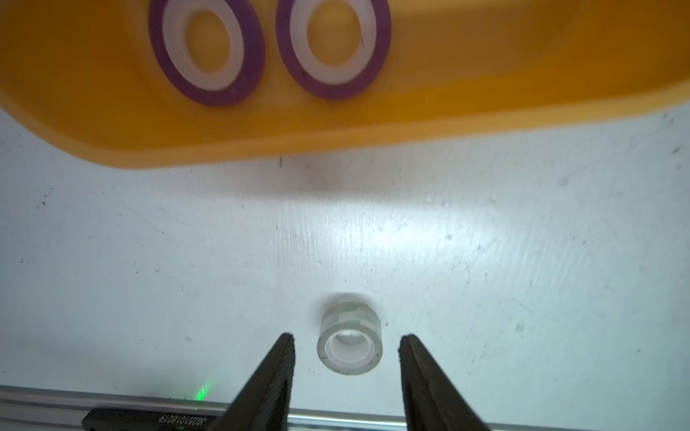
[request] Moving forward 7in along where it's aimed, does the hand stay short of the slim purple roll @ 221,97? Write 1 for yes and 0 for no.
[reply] 0
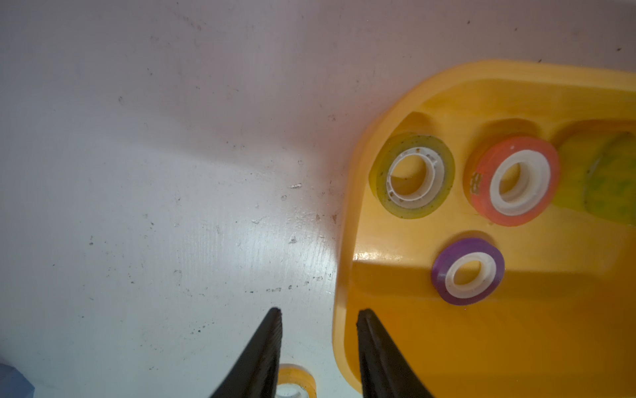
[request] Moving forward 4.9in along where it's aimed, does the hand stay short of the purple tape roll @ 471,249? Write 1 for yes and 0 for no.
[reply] 0
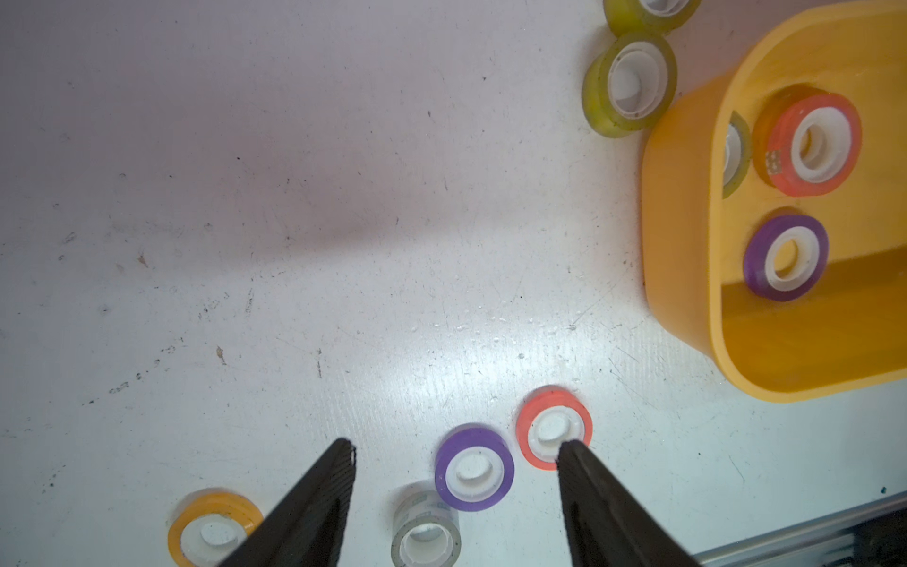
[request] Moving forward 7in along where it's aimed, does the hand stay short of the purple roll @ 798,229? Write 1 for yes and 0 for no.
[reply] 0
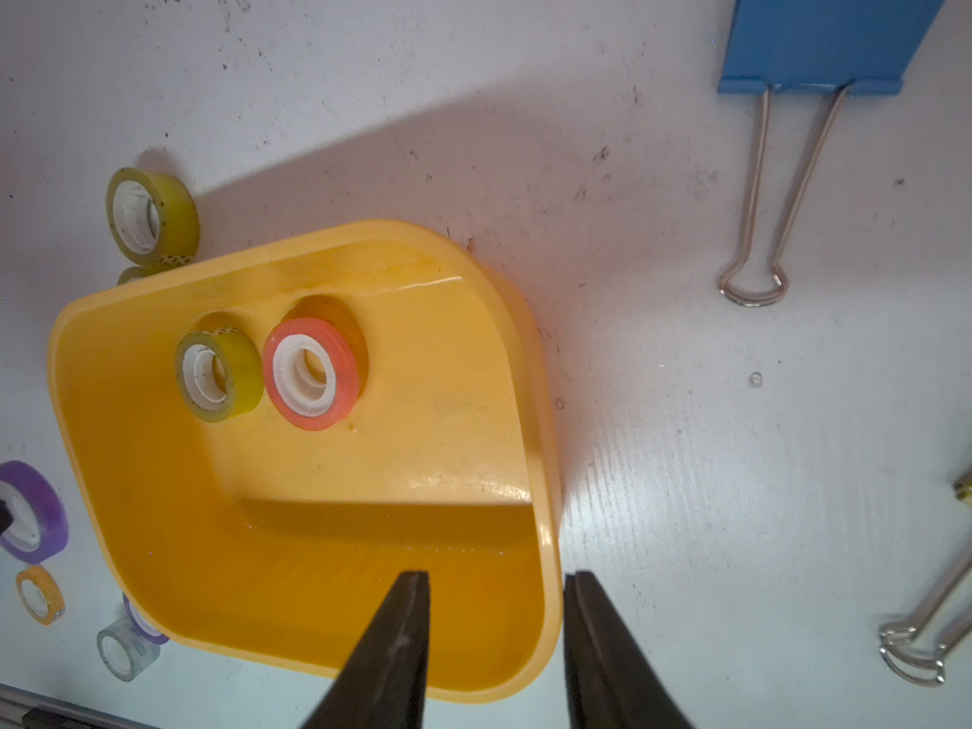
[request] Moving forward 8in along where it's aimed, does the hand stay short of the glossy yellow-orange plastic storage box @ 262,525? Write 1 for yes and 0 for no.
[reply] 0
